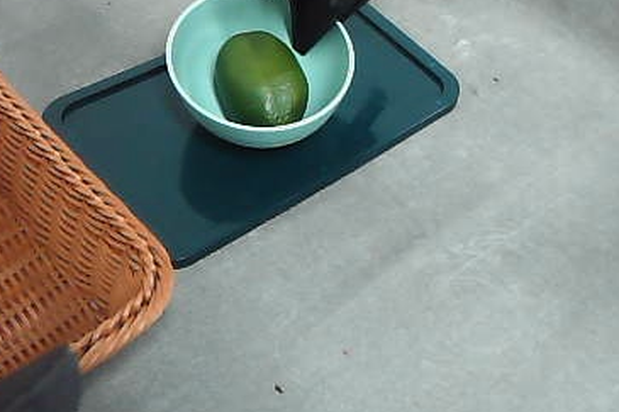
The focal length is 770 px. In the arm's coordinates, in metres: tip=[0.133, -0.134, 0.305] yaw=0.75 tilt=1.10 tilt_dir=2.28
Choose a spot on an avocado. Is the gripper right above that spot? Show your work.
Avocado: at (262, 77)
Where the gripper would land: below the picture
Offset right in the picture ≈ -0.052 m
Offset up in the picture ≈ 0.321 m
Picture right, in the arm's axes = (cos(yaw), sin(yaw)) = (cos(0.75), sin(0.75)) = (0.732, 0.682)
Picture up, in the arm's axes = (-sin(yaw), cos(yaw)) = (-0.682, 0.732)
Move = offset right × picture right + offset up × picture up = -0.052 × (0.732, 0.682) + 0.321 × (-0.682, 0.732) = (-0.257, 0.200) m
New position = tip + move = (0.133, -0.134) + (-0.257, 0.200) = (-0.124, 0.066) m
Length of the move = √((-0.257)² + 0.200²) = 0.326 m
Lined up (within 0.02 m)? 0.326 ≥ 0.02, so no
